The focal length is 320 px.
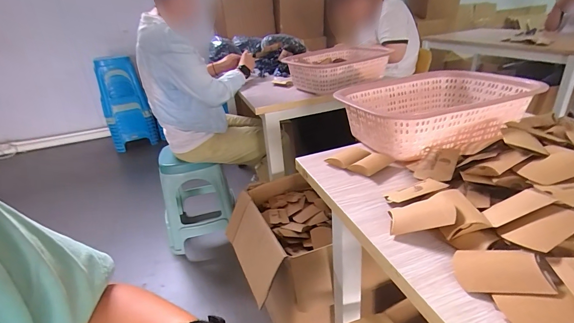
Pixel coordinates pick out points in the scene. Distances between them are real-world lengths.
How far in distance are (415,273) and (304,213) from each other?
63.4 centimetres

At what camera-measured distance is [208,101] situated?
129.8 centimetres

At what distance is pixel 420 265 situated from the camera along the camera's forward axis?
0.377 meters

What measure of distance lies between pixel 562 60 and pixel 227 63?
5.247 feet

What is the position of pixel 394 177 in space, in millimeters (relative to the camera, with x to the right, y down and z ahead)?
(192, 29, 563)

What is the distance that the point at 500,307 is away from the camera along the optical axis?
31.7 centimetres

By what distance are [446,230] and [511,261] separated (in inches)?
2.81

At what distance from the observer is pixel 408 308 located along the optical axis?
0.776 meters

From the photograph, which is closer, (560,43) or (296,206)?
(296,206)

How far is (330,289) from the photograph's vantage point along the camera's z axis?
31.40 inches

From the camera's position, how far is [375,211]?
47.9 centimetres

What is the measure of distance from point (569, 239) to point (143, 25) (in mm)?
1459

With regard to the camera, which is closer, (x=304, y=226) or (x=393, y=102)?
(x=393, y=102)

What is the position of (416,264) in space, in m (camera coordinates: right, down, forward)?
(0.156, 0.123, 0.379)

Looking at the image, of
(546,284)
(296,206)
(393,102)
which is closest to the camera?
(546,284)

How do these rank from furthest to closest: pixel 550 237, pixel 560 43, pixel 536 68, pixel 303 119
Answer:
1. pixel 536 68
2. pixel 560 43
3. pixel 303 119
4. pixel 550 237

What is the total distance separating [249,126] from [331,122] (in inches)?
22.83

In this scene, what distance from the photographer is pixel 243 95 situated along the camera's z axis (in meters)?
1.289

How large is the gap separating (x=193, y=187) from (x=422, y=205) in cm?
161.2

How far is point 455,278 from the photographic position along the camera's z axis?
354mm

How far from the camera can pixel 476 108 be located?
0.558 m

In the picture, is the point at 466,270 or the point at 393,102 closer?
the point at 466,270

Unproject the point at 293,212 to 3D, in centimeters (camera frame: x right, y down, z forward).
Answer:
(2.1, 16.3, 101.1)
